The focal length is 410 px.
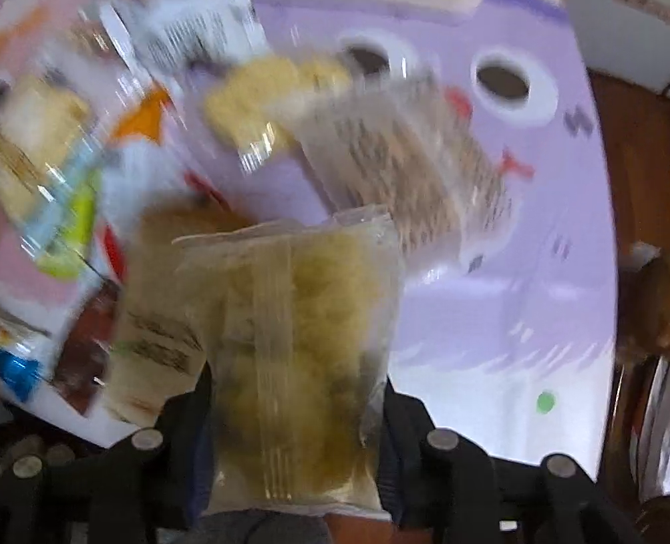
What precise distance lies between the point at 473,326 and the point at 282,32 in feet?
0.793

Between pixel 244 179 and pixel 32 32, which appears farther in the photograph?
pixel 32 32

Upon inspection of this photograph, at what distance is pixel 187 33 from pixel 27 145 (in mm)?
133

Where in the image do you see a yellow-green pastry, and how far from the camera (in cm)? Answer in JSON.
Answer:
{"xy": [298, 344], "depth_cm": 10.0}

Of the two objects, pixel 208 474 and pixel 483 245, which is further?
pixel 483 245

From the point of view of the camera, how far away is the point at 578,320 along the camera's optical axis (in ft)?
0.704

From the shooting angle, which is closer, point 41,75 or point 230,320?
point 230,320

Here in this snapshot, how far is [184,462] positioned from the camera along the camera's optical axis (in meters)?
0.071

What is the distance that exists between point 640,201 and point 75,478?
130.1 cm

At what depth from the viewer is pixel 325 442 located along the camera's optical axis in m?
0.094

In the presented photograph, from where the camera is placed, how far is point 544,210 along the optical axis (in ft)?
0.750

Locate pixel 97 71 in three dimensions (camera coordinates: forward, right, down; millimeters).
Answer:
(227, -165, -142)

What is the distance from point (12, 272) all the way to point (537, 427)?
0.374m

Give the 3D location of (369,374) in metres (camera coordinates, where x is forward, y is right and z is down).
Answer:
(0.102, 0.009, 0.026)

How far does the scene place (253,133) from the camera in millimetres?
215

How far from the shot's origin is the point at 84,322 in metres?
0.211

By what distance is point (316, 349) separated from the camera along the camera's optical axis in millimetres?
99

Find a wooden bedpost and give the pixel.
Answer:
(666,304)

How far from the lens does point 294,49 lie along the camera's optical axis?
26.1cm
